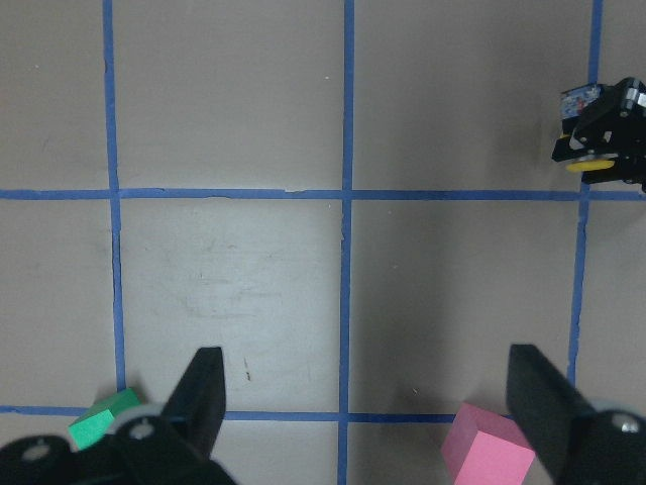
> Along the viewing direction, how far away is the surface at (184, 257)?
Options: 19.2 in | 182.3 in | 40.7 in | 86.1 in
19.2 in
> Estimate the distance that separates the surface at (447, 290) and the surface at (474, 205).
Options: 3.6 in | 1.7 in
3.6 in
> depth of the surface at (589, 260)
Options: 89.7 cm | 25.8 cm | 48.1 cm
48.1 cm
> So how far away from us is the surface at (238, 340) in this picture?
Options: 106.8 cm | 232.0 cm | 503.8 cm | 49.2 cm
49.2 cm
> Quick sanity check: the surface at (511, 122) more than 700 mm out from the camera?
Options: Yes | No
No
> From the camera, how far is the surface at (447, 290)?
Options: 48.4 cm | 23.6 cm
48.4 cm
